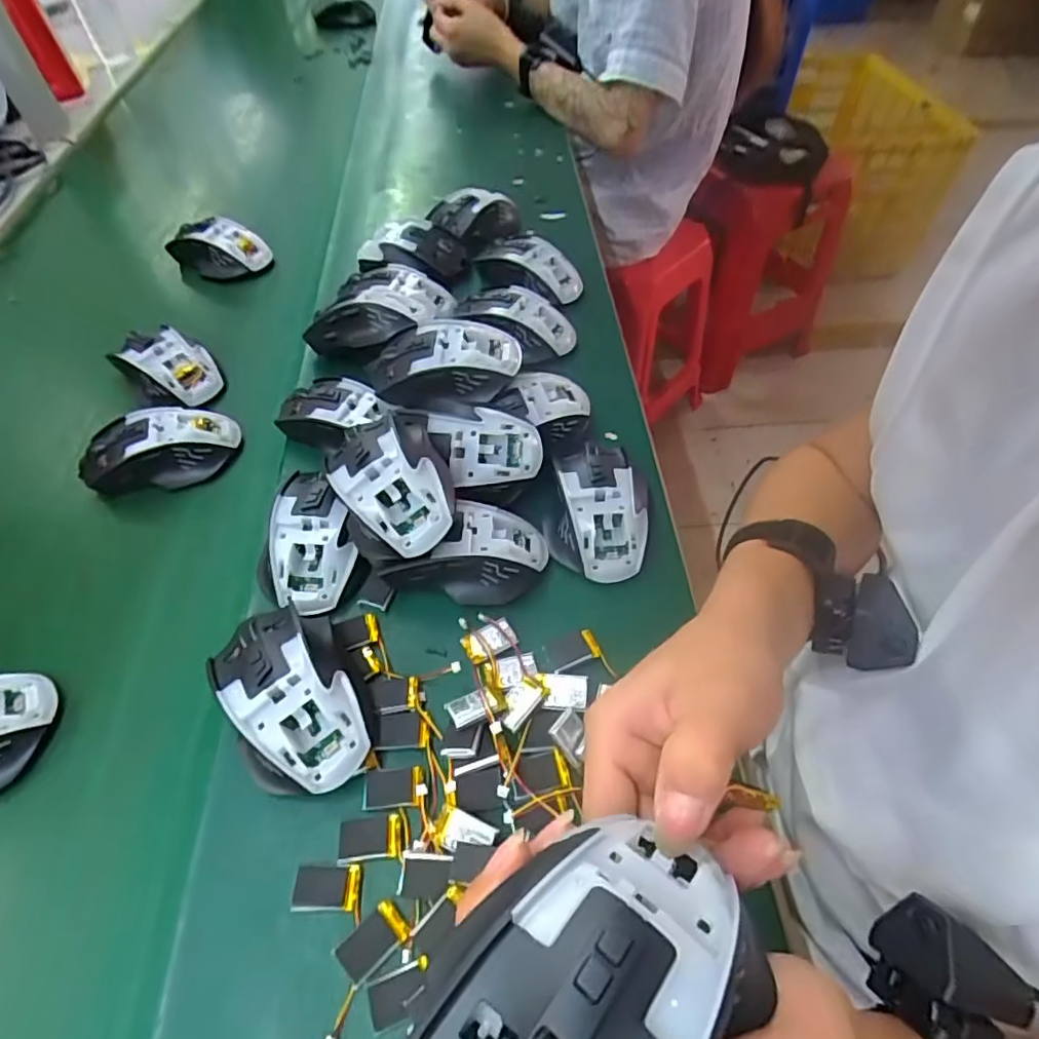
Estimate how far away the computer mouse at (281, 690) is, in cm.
33.9
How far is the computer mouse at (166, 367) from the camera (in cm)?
52.8
